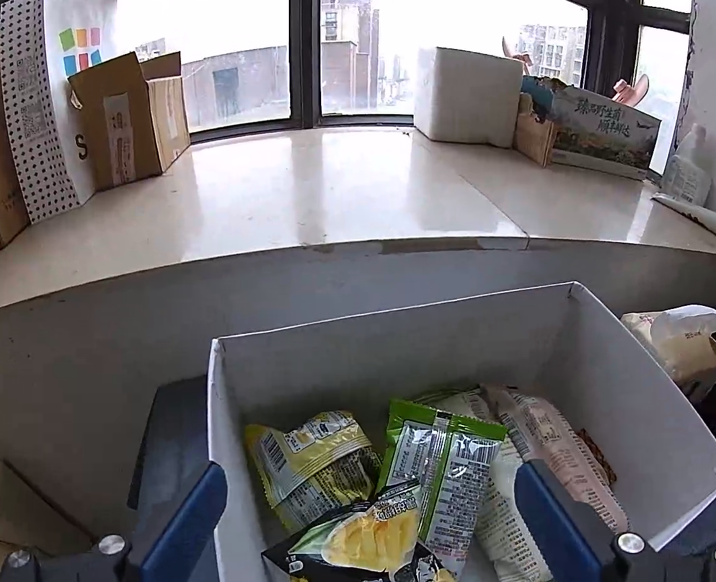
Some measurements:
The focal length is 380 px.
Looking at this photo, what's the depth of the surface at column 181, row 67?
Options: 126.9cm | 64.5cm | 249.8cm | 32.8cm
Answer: 64.5cm
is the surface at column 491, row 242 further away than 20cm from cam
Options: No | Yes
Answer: Yes
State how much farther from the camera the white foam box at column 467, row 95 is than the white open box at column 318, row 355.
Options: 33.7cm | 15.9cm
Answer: 33.7cm
